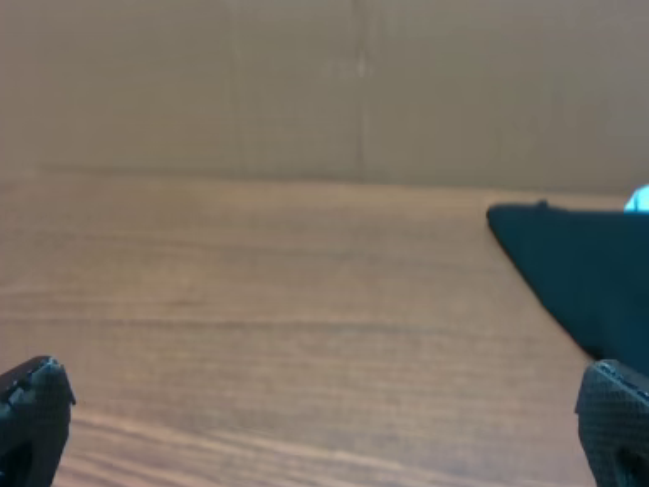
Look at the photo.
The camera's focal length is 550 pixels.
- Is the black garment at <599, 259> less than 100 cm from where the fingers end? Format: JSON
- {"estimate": true}
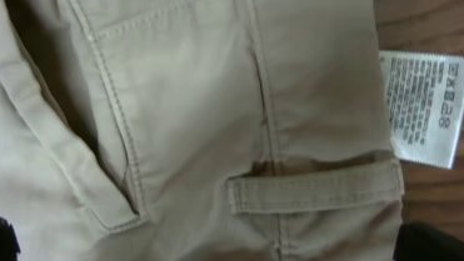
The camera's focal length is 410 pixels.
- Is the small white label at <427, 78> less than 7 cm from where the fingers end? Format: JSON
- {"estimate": false}
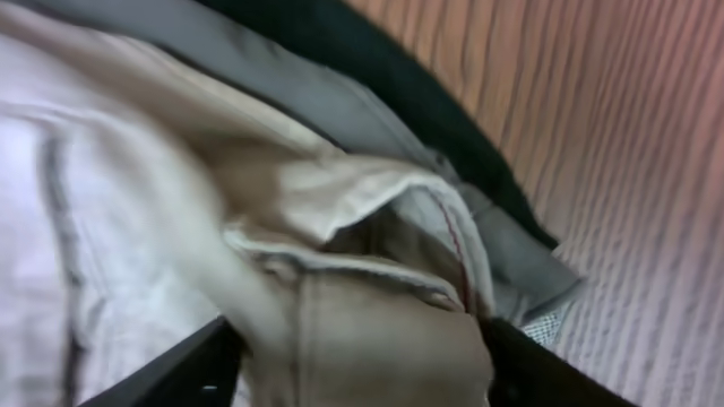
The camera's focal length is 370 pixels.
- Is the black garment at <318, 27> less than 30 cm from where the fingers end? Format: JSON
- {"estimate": true}
